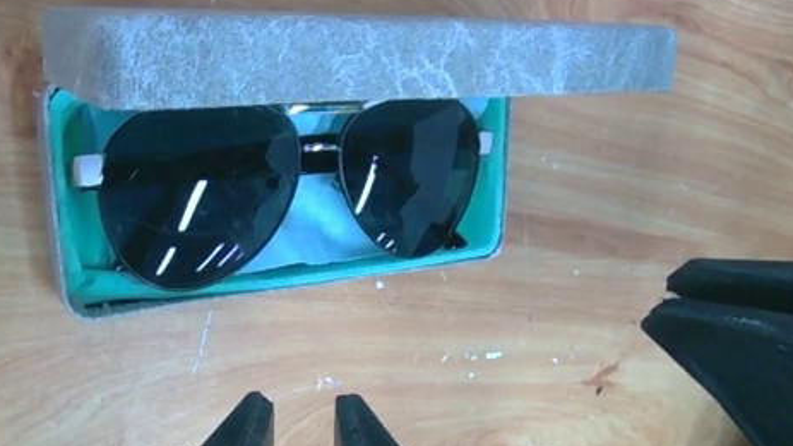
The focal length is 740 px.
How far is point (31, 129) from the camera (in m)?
0.205
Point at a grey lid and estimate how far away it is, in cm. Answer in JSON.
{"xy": [139, 59], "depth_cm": 13.3}
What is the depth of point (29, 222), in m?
0.211
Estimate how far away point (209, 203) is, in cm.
21.2
